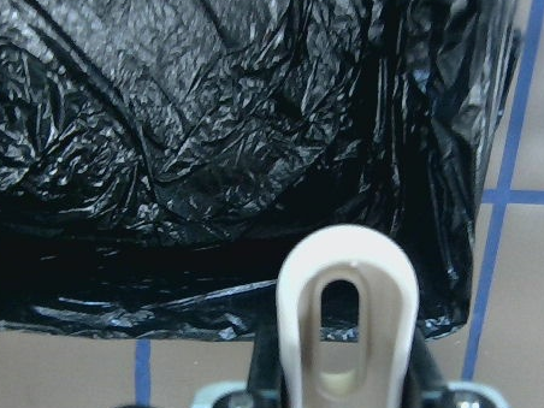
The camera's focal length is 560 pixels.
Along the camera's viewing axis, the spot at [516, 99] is 36cm out.
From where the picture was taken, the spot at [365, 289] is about 14cm away.
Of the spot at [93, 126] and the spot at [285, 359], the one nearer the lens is the spot at [285, 359].
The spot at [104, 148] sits 34cm from the camera.
